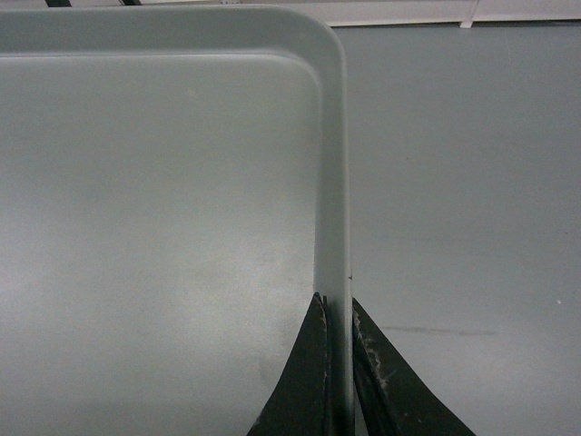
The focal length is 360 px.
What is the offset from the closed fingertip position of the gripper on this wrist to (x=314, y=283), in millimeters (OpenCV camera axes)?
(-3, -5, 7)

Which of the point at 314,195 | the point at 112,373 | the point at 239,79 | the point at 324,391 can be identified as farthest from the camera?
the point at 239,79

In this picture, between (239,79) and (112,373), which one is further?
(239,79)

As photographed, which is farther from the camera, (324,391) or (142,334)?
(142,334)

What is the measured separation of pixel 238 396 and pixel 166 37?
14.0 centimetres

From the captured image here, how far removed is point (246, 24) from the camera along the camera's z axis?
0.143m

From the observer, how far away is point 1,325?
0.106 m

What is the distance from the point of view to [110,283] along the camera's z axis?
110mm

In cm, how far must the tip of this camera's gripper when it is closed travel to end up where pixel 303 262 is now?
1.6

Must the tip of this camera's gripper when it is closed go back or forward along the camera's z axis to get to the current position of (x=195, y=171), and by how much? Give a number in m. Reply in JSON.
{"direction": "forward", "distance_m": 0.026}

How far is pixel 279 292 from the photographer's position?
107mm

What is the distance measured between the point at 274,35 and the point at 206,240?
0.088 metres

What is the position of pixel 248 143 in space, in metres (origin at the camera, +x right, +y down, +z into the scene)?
(-0.017, -0.029, 0.132)

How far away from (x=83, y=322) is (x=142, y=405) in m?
0.030

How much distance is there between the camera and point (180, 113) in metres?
0.139

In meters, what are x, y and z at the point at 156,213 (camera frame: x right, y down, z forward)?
(-0.046, -0.003, 0.121)

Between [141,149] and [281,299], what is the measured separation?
0.077 meters

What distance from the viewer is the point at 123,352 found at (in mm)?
100

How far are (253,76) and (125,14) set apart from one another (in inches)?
2.27

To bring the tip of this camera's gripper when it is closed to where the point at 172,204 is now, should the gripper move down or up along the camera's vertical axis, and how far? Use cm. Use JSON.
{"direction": "up", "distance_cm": 2.9}

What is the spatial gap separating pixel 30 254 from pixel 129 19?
0.100 m

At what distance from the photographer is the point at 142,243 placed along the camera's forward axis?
0.116 meters

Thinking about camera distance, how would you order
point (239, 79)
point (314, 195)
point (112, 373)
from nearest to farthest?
point (112, 373), point (314, 195), point (239, 79)

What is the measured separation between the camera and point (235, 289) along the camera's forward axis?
4.24 inches

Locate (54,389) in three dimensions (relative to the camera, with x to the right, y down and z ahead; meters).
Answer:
(-0.066, 0.046, 0.098)

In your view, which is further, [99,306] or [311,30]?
[311,30]

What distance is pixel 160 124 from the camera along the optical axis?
0.137 metres
